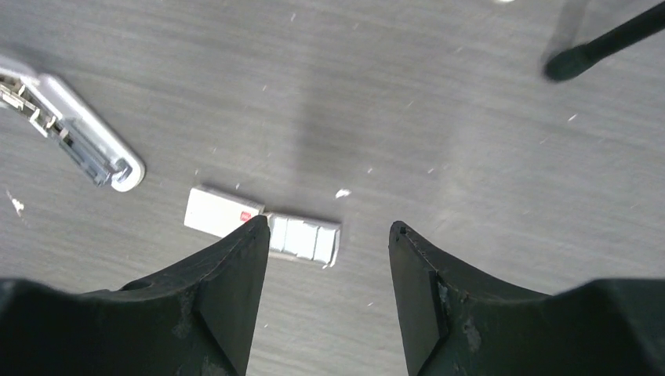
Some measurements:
Question: side-to-side offset of the stapler near (35, 93) from fingertips
A rough figure will do.
Answer: 21 cm left

Question: Could you estimate how far the stapler near (35, 93) is from the camera? A rough figure will do.
Answer: approx. 24 cm

